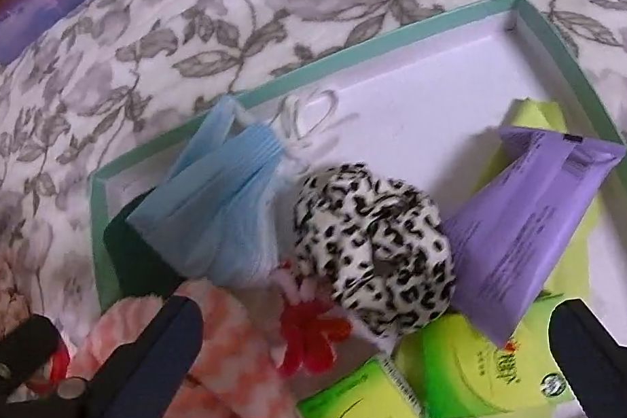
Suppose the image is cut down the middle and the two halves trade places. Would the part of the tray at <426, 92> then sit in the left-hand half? Yes.
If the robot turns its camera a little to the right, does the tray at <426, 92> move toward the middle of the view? Yes.
